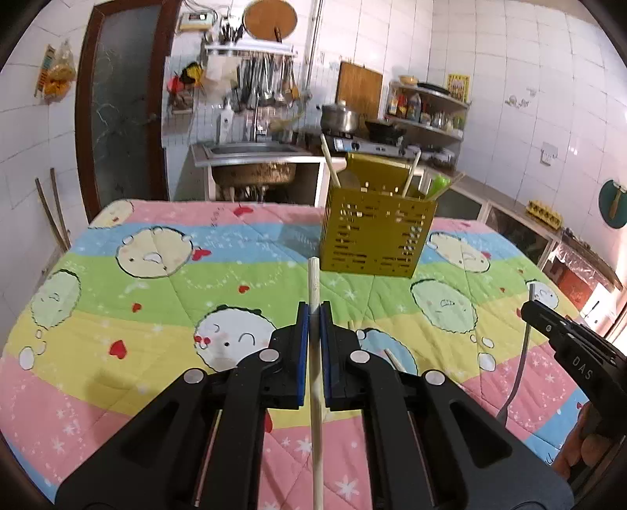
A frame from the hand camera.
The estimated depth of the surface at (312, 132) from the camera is 143.2 cm.
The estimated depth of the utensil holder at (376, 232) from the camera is 33.0 cm.
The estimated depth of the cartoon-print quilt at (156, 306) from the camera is 24.2 cm.
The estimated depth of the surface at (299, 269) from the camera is 34.9 cm.
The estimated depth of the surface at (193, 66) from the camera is 89.8 cm.
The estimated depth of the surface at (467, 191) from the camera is 133.2 cm.
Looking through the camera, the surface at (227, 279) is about 31.1 cm away.
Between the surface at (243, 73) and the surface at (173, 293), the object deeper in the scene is the surface at (243, 73).
